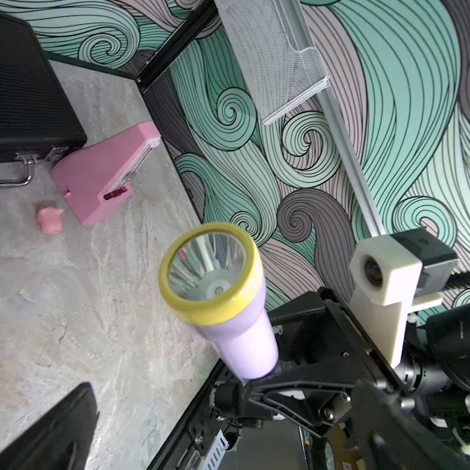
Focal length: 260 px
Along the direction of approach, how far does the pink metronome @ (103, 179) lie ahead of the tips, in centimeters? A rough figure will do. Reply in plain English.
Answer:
Close to 36cm.
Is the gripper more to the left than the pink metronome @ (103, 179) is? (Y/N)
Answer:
N
